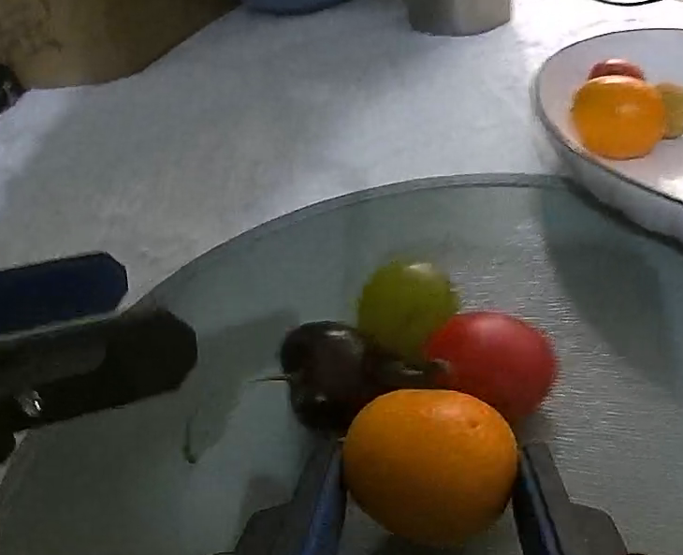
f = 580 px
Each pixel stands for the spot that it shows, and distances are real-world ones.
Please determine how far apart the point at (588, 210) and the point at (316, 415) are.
12.4 cm.
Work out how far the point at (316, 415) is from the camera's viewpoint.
14.3 cm.
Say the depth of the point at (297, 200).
24.1 cm.
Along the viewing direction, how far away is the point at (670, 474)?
11.9 cm.
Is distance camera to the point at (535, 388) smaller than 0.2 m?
Yep.
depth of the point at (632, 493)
11.9 cm.
